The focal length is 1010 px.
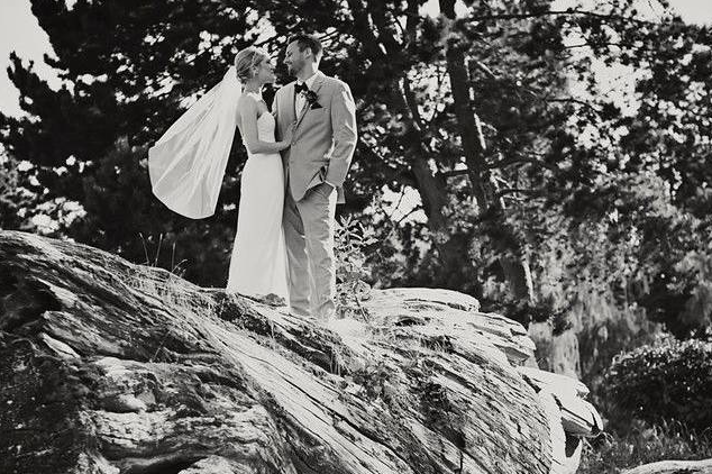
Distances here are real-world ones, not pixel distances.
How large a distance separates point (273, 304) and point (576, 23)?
36.7 feet

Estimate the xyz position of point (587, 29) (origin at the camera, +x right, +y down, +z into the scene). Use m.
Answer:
(3.59, -3.20, 15.68)

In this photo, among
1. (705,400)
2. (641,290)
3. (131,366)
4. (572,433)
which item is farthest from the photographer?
(641,290)

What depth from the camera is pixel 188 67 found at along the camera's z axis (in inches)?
627

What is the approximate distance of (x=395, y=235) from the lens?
1914 centimetres

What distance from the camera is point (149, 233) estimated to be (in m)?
13.4

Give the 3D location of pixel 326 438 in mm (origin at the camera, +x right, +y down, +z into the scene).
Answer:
(-135, 912, 4590)

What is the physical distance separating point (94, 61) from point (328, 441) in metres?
12.2

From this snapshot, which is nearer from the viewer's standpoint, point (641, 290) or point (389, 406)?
point (389, 406)

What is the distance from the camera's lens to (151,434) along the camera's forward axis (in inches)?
153

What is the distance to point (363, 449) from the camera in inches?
189

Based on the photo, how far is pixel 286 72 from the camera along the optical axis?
15.3 m

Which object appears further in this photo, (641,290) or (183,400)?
(641,290)

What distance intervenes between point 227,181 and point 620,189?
5.83 meters

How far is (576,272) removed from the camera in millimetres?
17543

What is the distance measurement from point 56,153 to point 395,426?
11227 mm

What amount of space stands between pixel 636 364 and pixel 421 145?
517cm

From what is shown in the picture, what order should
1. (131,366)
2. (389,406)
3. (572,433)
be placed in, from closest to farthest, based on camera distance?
(131,366), (389,406), (572,433)

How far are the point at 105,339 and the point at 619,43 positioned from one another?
519 inches

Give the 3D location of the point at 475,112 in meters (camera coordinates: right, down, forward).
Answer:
(2.05, -2.12, 17.34)

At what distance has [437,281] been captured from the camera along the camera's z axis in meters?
16.0

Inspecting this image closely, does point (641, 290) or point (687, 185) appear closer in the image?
point (687, 185)

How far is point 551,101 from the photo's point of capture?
1629cm
